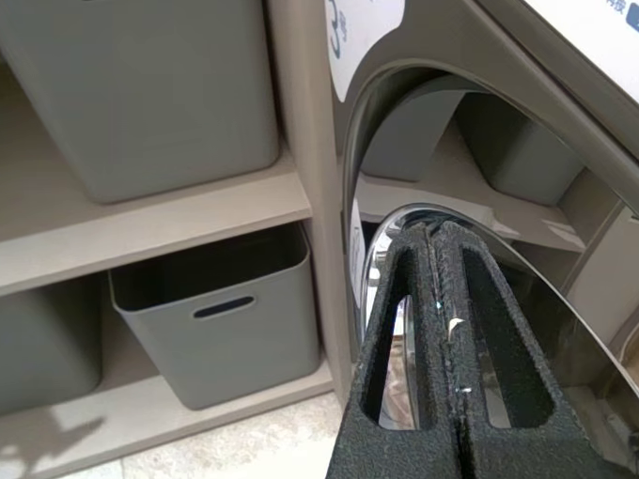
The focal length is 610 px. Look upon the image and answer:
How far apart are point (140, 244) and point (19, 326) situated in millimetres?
293

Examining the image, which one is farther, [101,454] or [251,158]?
[101,454]

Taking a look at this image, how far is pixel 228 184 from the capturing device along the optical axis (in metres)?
0.764

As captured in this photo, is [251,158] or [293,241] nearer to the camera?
[251,158]

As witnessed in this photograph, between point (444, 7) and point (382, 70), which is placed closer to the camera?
point (444, 7)

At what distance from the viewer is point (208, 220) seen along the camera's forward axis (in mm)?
733

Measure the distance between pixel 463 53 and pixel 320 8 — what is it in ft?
1.019

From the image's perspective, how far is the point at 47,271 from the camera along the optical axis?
2.289ft

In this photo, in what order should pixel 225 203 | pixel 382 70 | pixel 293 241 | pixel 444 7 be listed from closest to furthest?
pixel 444 7
pixel 382 70
pixel 225 203
pixel 293 241

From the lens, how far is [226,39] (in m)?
0.630

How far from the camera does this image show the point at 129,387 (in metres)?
1.053

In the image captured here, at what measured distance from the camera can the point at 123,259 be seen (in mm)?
714

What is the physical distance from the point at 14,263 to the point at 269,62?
1.207ft

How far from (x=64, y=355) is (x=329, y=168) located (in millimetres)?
590

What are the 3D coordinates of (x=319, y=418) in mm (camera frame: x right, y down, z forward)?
(-1, 309, 1034)

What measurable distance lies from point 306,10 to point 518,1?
346 millimetres

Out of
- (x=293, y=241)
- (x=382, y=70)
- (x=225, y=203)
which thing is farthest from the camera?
(x=293, y=241)

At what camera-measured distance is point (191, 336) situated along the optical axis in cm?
85.6

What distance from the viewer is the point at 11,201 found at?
30.35 inches

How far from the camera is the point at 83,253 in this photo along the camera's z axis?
0.712 m

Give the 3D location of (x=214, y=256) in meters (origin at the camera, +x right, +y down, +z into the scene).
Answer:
(-0.167, 0.028, 0.990)

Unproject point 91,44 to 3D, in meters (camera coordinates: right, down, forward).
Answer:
(-0.214, -0.184, 0.598)

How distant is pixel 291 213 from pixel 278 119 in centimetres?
13.6
